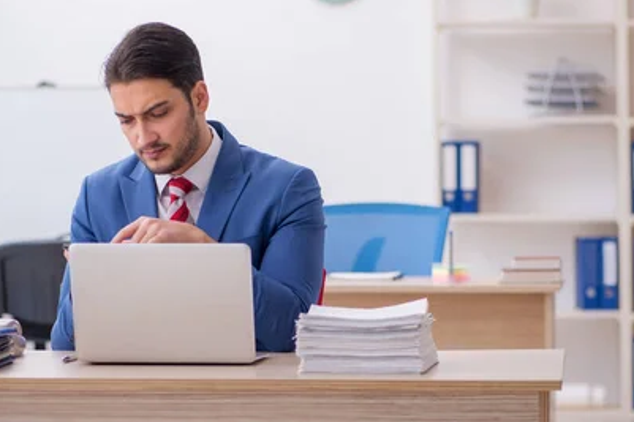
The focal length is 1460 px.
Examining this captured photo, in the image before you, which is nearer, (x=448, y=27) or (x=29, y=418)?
(x=29, y=418)

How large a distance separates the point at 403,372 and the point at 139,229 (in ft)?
1.98

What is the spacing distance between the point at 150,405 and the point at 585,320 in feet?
15.4

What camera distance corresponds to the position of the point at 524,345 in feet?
16.4

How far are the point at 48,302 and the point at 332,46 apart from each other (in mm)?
2057

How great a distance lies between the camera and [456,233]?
7.10 m

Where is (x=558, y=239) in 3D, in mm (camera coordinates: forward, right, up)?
(7147, 1179, -139)

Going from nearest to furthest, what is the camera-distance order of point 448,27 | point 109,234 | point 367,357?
point 367,357 → point 109,234 → point 448,27

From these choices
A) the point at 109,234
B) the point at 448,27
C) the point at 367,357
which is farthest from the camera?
the point at 448,27

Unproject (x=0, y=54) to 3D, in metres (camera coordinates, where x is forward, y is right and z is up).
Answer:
(7.25, -1.57, 0.78)

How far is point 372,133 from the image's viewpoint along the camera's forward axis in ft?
23.3

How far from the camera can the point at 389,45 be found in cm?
709

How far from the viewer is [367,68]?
710 cm

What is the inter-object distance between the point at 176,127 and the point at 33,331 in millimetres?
2975

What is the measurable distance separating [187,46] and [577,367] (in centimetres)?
435

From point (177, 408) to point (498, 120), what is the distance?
14.2 ft

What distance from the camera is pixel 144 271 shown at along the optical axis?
2.76 m

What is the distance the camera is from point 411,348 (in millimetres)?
2730

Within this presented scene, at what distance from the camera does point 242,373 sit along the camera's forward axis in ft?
9.13

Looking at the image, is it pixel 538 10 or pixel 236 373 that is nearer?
pixel 236 373

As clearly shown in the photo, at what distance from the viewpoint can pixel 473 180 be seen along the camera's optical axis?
22.4 feet

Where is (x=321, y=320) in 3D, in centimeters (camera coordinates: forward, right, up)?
(275, 1, -20)
